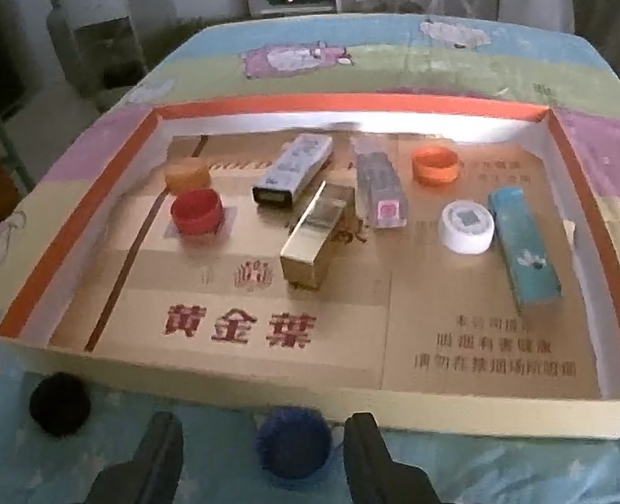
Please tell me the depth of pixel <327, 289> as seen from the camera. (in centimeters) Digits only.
23.8

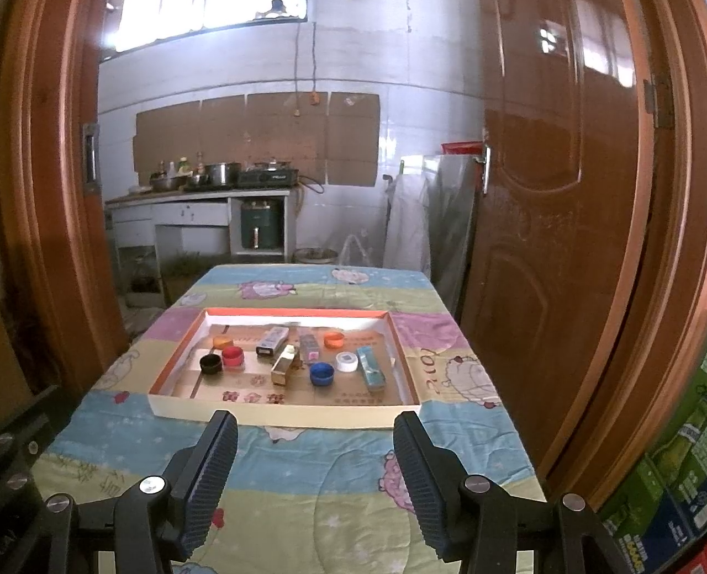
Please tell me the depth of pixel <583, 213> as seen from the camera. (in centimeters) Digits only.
56.7

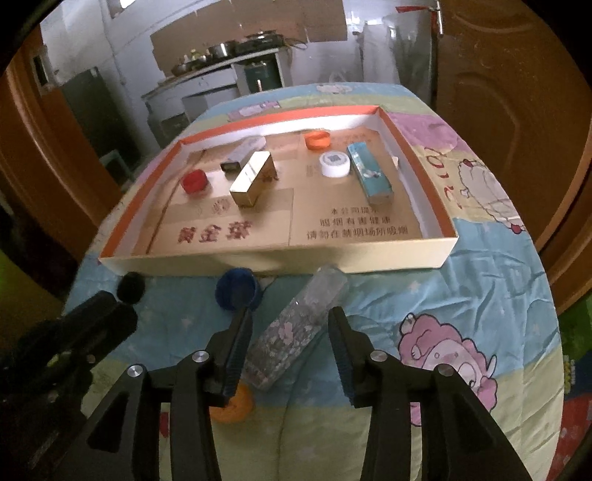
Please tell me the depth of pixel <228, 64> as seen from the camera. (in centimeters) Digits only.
115.1

